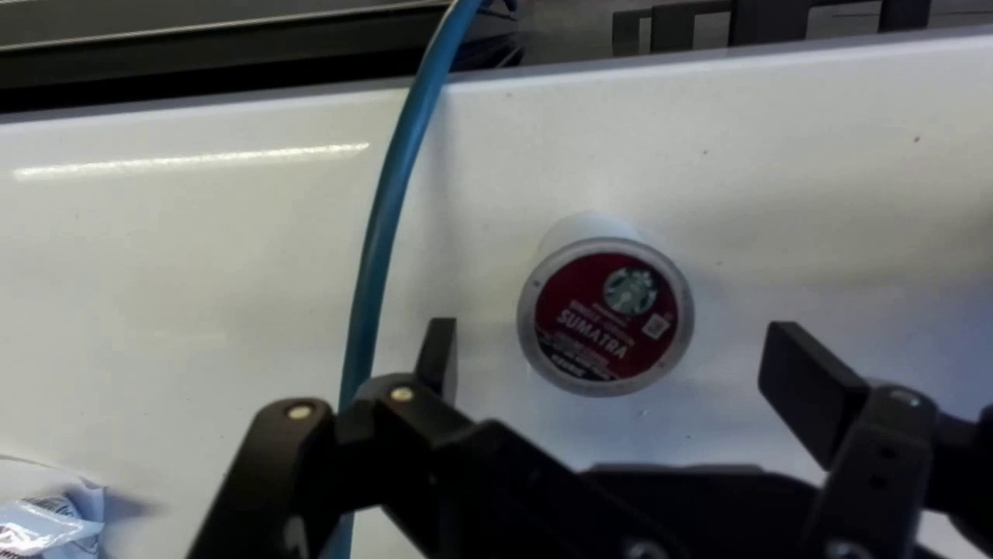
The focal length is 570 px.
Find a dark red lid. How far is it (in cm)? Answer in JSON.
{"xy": [607, 317], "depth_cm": 15.8}
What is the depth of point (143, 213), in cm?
20.0
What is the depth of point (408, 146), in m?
0.165
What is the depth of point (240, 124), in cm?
18.5
